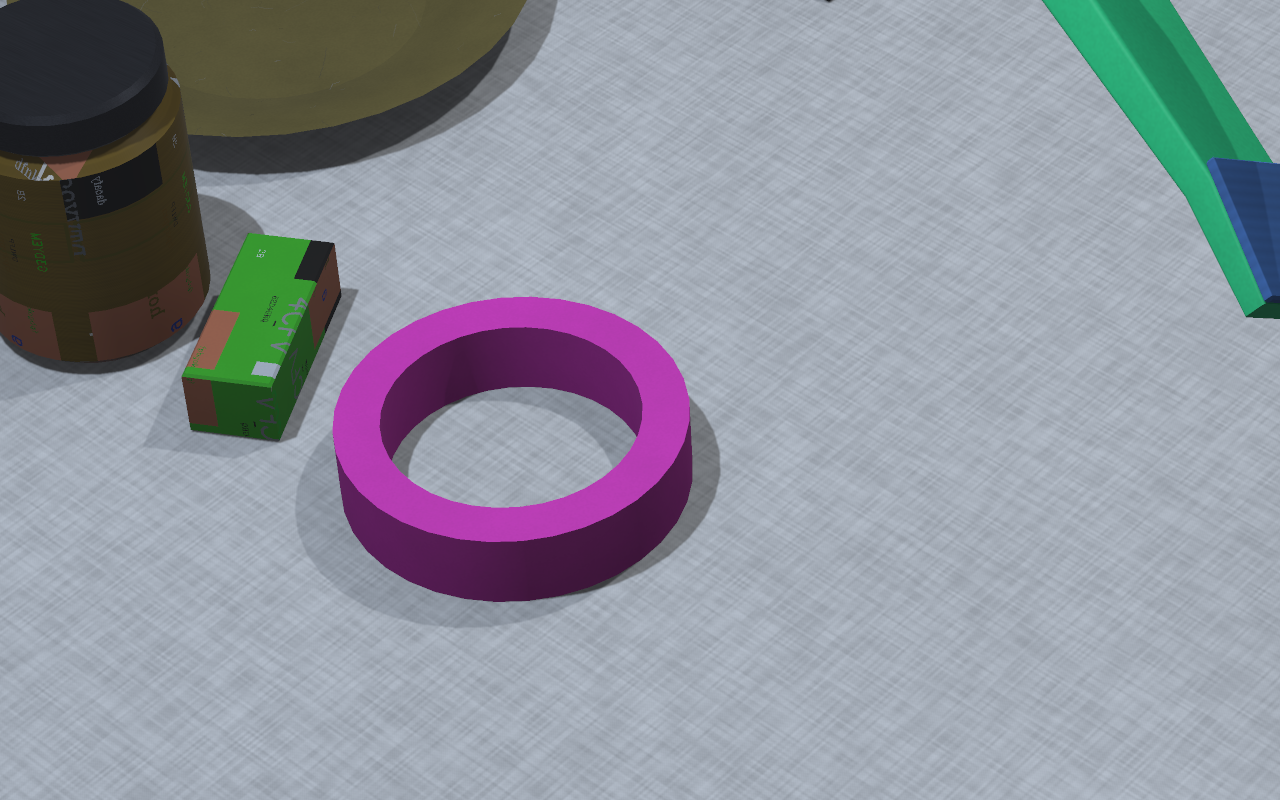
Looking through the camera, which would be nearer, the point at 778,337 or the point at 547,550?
the point at 547,550

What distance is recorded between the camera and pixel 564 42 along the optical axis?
49.35 inches

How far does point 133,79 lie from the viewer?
1.09 meters

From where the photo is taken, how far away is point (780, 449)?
110.5 cm

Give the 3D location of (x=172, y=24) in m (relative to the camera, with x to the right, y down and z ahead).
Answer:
(-0.157, -0.126, 1.264)

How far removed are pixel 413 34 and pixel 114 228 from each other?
181 millimetres

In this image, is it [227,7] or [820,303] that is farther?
[227,7]

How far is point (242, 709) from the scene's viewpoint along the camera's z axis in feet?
3.41

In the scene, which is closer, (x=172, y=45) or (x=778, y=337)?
(x=778, y=337)

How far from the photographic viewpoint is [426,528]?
1.05 meters

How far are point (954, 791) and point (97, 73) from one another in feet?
1.07

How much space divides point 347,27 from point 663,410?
239 millimetres

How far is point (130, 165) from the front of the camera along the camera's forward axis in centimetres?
109.7

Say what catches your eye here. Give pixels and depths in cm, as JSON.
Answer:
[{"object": "jar", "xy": [94, 184], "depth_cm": 109.4}, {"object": "box", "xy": [262, 337], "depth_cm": 111.7}]

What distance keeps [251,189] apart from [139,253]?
0.305 ft

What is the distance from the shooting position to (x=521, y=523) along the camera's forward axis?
105.4cm

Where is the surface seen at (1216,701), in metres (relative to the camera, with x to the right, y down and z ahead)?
(0.157, 0.082, 1.025)

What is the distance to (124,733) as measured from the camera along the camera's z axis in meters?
1.03
